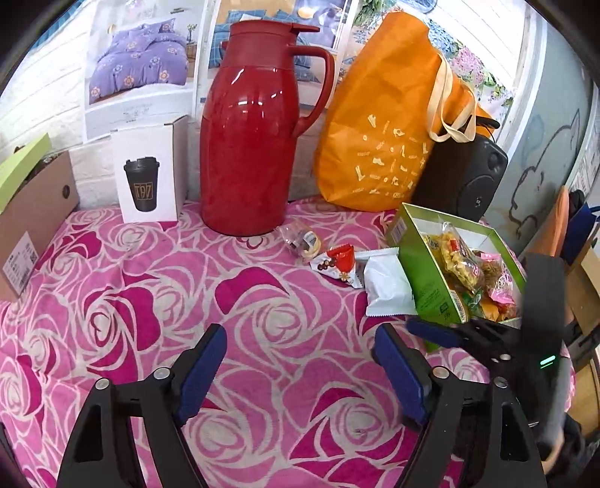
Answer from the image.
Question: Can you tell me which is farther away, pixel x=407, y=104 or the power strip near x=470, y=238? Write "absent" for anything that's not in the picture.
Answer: absent

Question: Where in the image do you see a glossy red thermos jug, and how far from the camera (in cm)? Write "absent" for anything that's not in the picture.
Answer: x=251, y=142, 24.3 centimeters

Question: What distance is the orange tote bag from the camera at? Write "absent" for anything that's not in the picture.
Answer: 26.7 centimeters

Question: Find which of the pink rose-patterned tabletop cloth near x=150, y=281 and pixel x=481, y=202 lies farther from the camera. Write "absent" for anything that's not in the picture.
Answer: pixel x=481, y=202

